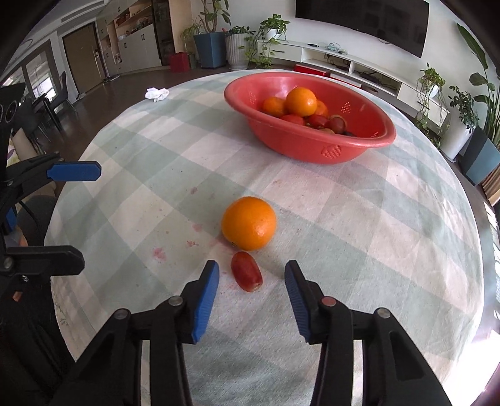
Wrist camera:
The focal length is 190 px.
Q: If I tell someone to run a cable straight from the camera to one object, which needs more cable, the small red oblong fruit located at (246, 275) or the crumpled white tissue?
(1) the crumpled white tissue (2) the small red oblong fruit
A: 1
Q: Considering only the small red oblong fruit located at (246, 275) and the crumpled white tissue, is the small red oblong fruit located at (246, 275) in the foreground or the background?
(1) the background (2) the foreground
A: 2
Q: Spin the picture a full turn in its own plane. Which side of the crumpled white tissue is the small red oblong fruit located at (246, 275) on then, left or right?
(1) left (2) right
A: 2
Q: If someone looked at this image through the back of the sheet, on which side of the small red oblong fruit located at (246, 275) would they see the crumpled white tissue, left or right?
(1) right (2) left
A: 1
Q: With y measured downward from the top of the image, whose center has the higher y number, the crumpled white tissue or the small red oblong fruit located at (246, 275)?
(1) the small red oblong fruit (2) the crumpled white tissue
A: 1
